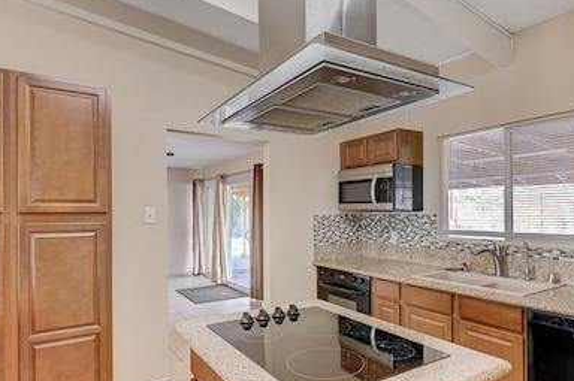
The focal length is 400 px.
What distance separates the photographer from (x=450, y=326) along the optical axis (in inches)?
97.0

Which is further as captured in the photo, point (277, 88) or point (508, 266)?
point (508, 266)

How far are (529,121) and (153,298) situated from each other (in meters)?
3.07

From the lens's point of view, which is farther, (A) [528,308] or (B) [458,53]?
(B) [458,53]

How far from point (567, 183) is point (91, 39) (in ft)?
11.1

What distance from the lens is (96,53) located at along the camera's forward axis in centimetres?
296

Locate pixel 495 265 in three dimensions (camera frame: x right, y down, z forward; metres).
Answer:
(1.54, 0.55, 2.80)

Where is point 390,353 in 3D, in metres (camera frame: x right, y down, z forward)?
(0.36, 0.57, 1.33)

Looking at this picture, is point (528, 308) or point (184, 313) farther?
point (184, 313)

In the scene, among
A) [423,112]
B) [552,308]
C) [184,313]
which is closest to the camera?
[552,308]

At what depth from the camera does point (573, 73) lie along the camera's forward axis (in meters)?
2.50

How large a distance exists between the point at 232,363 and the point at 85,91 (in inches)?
71.3

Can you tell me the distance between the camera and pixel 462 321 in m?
2.38

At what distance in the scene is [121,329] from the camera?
2979mm

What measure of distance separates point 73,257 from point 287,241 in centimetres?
196

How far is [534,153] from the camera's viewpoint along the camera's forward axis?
9.06ft

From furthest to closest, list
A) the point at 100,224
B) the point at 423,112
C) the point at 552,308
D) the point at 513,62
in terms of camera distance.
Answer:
1. the point at 423,112
2. the point at 513,62
3. the point at 100,224
4. the point at 552,308

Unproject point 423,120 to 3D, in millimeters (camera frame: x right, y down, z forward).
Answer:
(1237, -622, 3530)

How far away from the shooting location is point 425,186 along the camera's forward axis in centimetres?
351

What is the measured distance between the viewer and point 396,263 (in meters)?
3.62

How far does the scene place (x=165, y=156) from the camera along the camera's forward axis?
125 inches

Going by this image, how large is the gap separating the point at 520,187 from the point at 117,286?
3053 millimetres

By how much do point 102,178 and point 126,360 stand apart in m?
1.46
